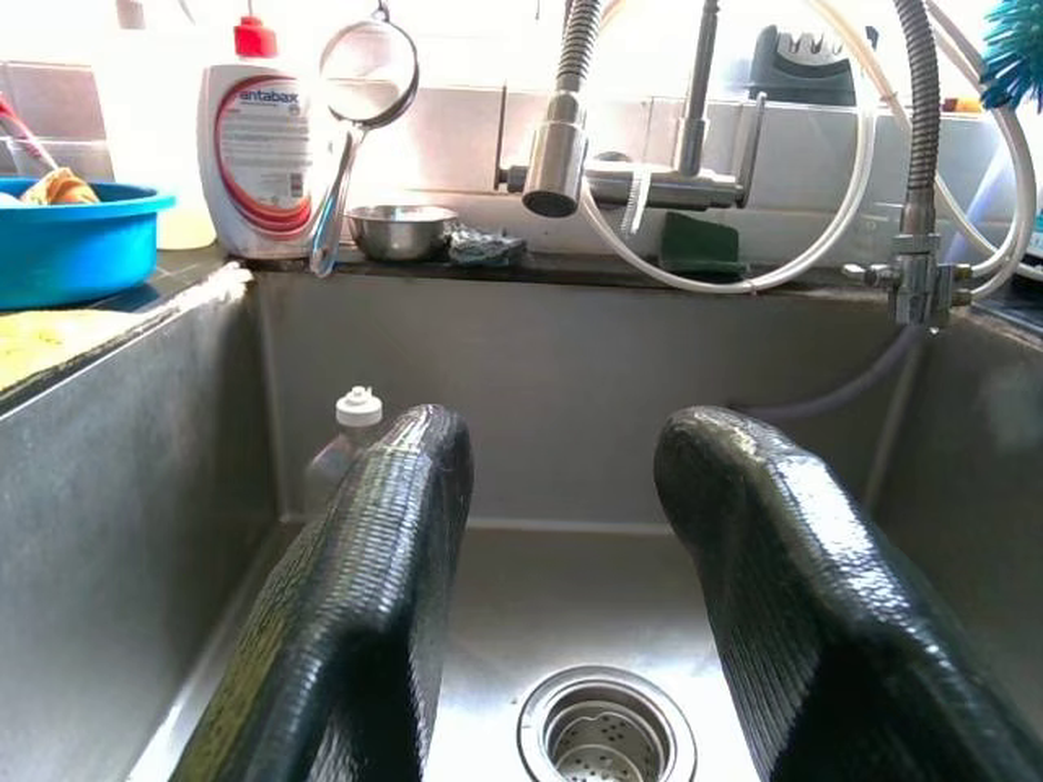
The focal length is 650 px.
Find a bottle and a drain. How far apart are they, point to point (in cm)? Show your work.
Bottle: at (263, 131), depth ≈ 44.7 cm
Drain: at (595, 724), depth ≈ 41.4 cm
Offset across the image ≈ 45.2 cm
Depth offset = 44.7 - 41.4 = 3.3 cm
Total distance = sqrt(offset across the image^2 + depth offset^2) = sqrt(45.2^2 + 3.3^2) = 45.3 cm
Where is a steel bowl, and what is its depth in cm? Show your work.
Location: (385, 232)
Opposite edges: (351, 232), (448, 232)
Size in the image = 448 - 351 = 97 px
Physical size ≈ 7.2 cm
Distance from the camera = focal length * physical size / size in the image = 650 * 7.2 / 97 = 48.2 cm
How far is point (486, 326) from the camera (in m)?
0.510
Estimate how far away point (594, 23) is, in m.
0.288
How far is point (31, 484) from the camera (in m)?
0.261
